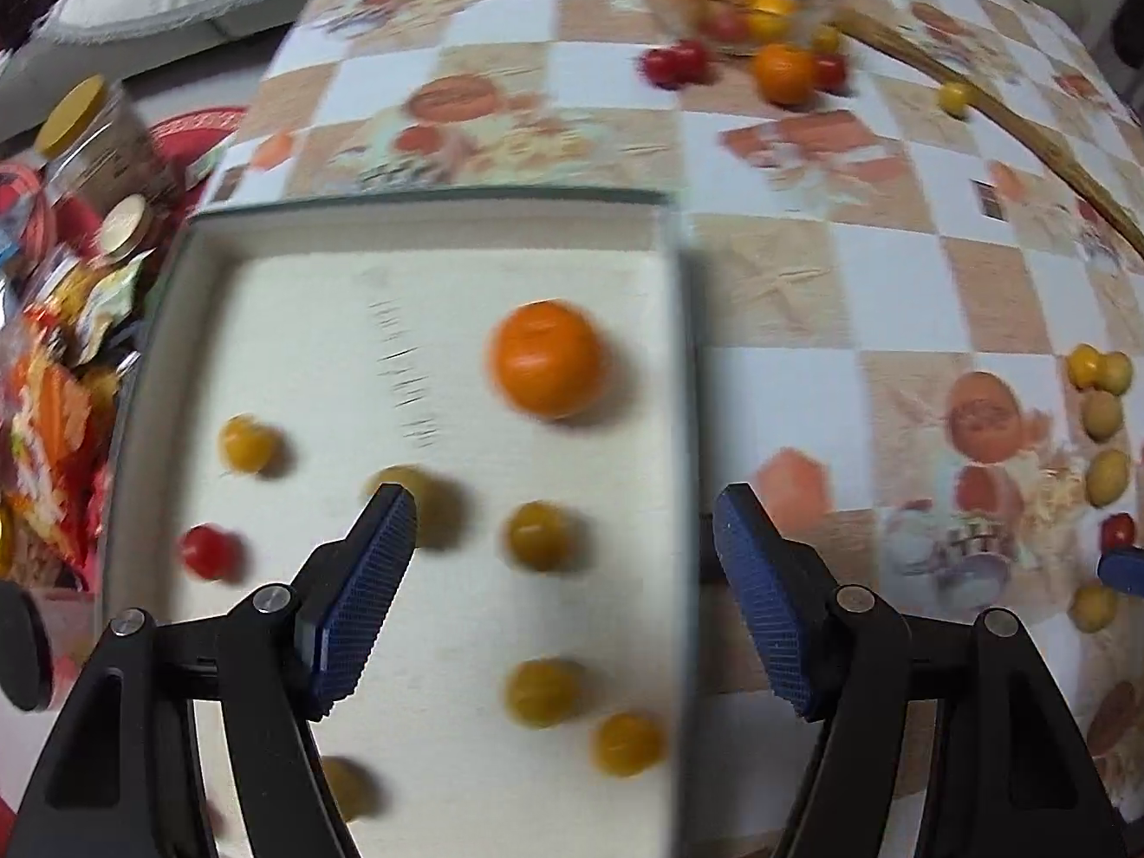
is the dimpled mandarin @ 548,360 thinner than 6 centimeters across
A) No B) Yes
B
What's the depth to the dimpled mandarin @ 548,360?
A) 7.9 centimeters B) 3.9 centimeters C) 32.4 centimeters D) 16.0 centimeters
D
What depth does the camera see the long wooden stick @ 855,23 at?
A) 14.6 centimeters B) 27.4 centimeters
B
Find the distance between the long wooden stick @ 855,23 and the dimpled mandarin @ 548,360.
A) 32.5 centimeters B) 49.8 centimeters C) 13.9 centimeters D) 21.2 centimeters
A
